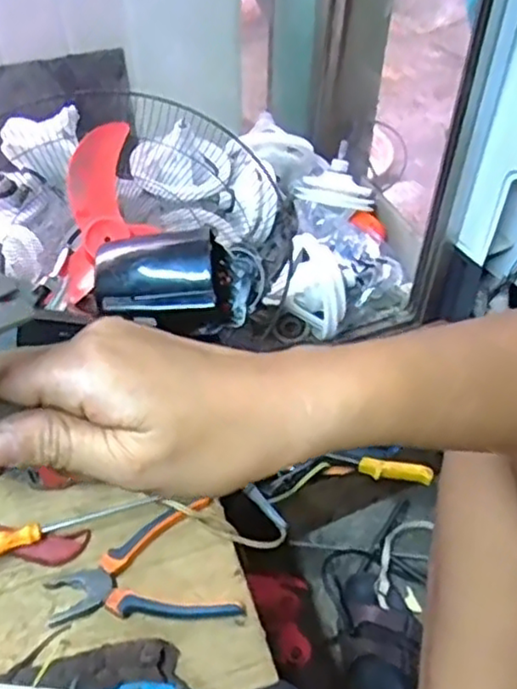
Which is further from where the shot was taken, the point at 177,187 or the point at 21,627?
the point at 177,187

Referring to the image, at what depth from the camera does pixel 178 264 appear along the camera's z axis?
0.78 m

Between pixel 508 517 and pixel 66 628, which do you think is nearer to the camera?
pixel 508 517

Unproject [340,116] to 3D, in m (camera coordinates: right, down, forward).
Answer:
(0.154, -0.425, 1.203)

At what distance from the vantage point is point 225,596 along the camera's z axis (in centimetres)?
68.7

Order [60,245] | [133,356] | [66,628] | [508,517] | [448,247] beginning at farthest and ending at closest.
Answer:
[448,247]
[60,245]
[66,628]
[508,517]
[133,356]

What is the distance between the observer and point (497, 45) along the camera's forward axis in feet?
2.40

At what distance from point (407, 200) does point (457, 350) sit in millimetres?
1316

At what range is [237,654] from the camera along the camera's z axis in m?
0.65

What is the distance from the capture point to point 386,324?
1.11m

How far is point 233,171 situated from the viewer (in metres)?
1.09

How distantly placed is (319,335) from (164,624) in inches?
20.77

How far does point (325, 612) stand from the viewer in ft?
3.32

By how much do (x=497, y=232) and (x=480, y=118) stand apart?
0.21 meters

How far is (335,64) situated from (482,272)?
0.44 m

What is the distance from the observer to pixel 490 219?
0.96m

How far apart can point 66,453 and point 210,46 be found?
1154mm

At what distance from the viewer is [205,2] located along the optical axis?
1.15 meters

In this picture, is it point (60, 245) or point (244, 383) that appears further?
point (60, 245)

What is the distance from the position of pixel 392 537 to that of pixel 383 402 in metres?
0.86

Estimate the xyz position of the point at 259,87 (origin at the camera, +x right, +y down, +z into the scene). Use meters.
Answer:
(0.002, -0.565, 1.414)

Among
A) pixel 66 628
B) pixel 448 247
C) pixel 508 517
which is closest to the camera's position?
pixel 508 517

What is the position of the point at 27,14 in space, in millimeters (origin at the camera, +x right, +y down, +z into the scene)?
(-397, -567, 1093)
